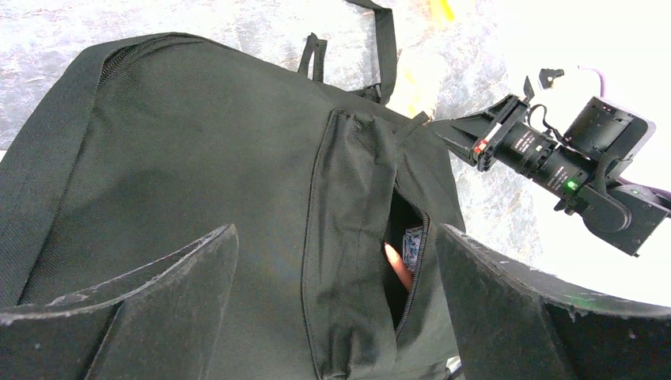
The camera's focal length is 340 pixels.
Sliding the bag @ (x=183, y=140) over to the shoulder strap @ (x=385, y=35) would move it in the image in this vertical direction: up.
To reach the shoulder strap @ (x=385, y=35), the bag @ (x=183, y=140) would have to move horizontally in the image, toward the right.
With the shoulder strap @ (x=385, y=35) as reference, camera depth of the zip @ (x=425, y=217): closer.
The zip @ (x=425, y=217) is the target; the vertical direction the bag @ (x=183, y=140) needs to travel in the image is down.
